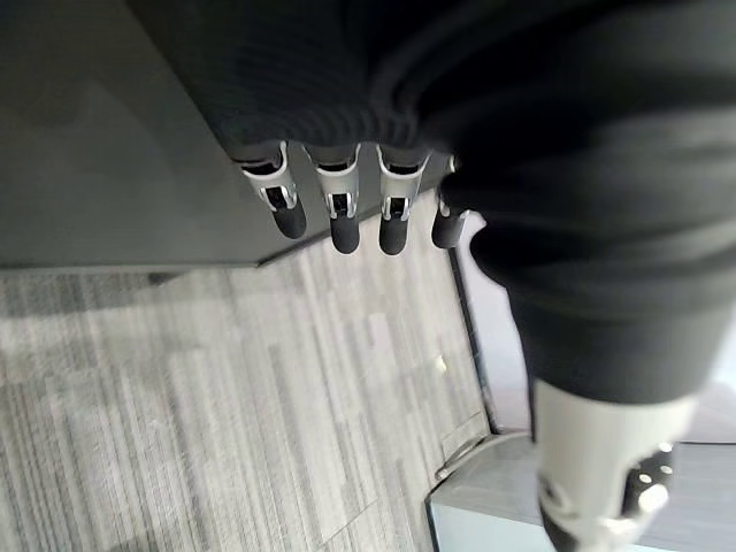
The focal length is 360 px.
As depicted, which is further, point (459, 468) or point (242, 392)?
point (459, 468)

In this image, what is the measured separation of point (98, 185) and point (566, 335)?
0.239m

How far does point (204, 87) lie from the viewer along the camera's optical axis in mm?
73

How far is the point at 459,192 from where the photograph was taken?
7.2 centimetres

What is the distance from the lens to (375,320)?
3.423 ft

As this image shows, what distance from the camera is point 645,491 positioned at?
8.7 cm

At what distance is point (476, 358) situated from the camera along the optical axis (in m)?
1.493

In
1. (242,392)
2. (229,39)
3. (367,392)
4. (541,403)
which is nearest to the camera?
(229,39)

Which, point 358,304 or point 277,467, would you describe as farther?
point 358,304

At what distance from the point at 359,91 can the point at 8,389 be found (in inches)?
24.50

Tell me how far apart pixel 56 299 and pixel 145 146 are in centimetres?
48.4

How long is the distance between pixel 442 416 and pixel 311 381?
0.597 m

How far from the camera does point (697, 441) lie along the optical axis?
3.567 ft

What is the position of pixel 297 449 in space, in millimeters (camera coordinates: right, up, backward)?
(-169, -327, -776)

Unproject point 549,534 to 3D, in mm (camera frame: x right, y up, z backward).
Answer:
(49, -67, -102)

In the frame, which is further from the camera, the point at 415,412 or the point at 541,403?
the point at 415,412

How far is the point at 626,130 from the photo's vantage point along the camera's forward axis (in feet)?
0.164

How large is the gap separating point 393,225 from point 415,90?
0.376ft

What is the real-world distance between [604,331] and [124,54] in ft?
0.504

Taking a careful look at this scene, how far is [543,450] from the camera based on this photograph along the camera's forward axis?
9.8 cm

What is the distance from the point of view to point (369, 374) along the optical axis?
3.240ft

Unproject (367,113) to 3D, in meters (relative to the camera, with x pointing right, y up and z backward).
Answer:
(-0.002, 0.039, -0.076)

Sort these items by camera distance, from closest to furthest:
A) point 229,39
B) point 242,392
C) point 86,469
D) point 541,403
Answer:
1. point 229,39
2. point 541,403
3. point 86,469
4. point 242,392
